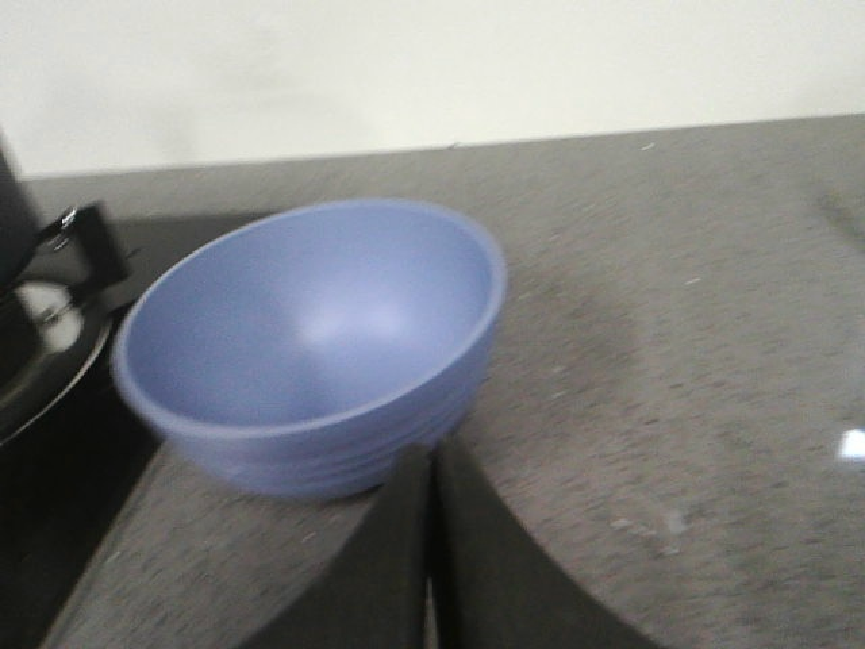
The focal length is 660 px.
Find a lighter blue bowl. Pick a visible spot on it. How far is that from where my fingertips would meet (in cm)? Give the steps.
Where the fingertips would meet: at (441, 490), depth ~ 11.7 cm
Lighter blue bowl: at (314, 344), depth ~ 33.0 cm
Ahead = object depth - fingertip depth = 33.0 - 11.7 = 21.3 cm
Right of the fingertips ~ -6.2 cm
Down from the fingertips ~ -1.5 cm
Total distance = sqrt(ahead**2 + right**2 + down**2) = sqrt(21.3**2 + (-6.2)**2 + (-1.5)**2) = 22.2 cm
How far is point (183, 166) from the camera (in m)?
0.575
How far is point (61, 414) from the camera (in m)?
0.332
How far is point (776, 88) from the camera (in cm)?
51.1
